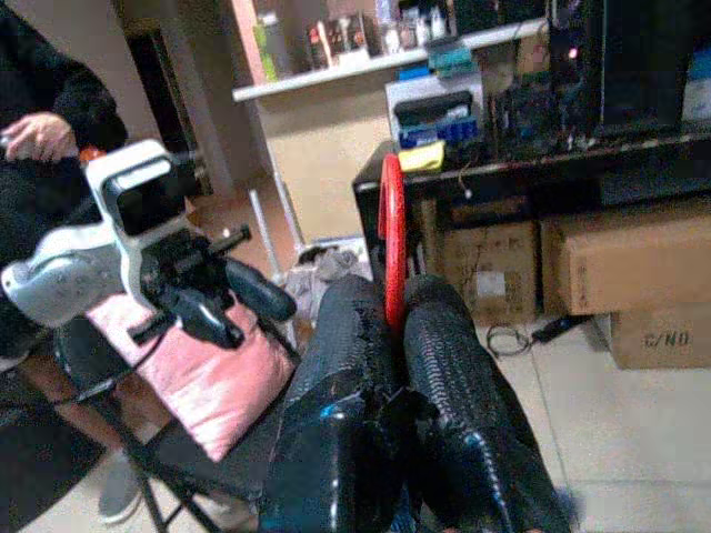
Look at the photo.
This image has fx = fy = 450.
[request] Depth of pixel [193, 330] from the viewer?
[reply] Around 26.9 centimetres.
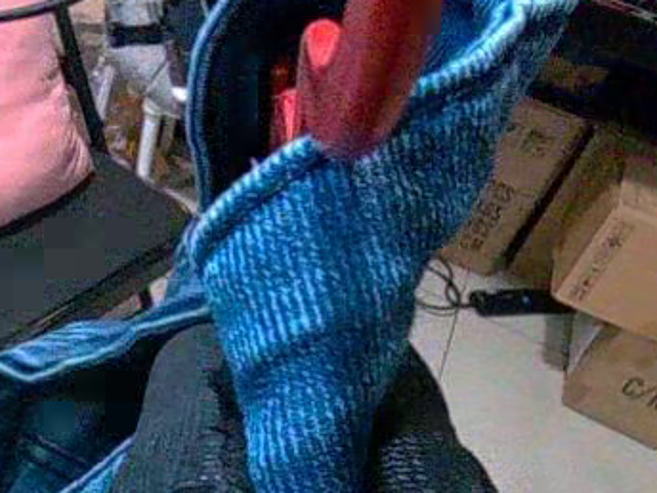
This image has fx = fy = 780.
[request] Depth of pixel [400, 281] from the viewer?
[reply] Around 6.2 centimetres.
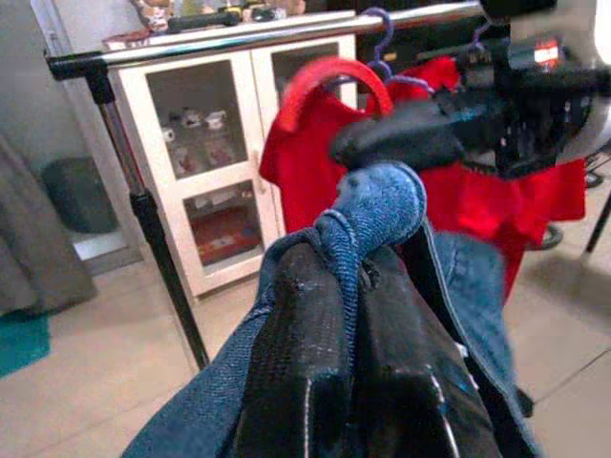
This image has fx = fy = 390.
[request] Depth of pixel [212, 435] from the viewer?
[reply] Around 7.8 centimetres.
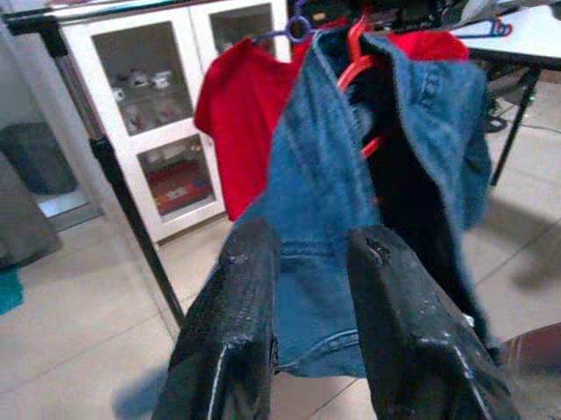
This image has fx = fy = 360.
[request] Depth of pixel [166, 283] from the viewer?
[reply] Around 72.6 centimetres.
